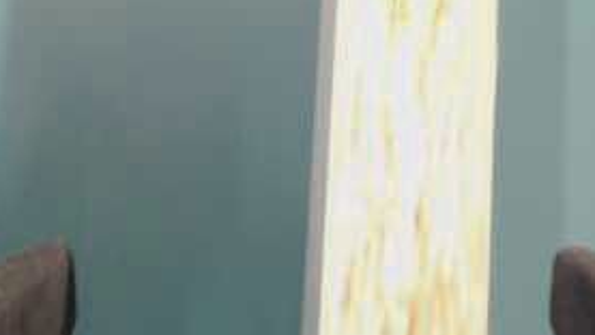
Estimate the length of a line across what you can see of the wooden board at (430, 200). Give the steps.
True size ≈ 1.7 cm
Edge pixels: (323, 197), (491, 202)
Size in pixels = √((491 − 323)² + (202 − 197)²) = 168 px
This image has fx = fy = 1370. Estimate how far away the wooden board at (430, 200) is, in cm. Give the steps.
Depth = focal length × true size ÷ size in pixels = 1370 × 1.7 ÷ 168 = 13.9 cm
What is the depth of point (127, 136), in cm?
18.7
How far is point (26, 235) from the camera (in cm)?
18.5
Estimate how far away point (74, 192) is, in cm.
18.6
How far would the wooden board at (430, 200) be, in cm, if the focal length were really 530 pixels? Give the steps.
Depth = focal length × true size ÷ size in pixels = 530 × 1.7 ÷ 168 = 5.4 cm
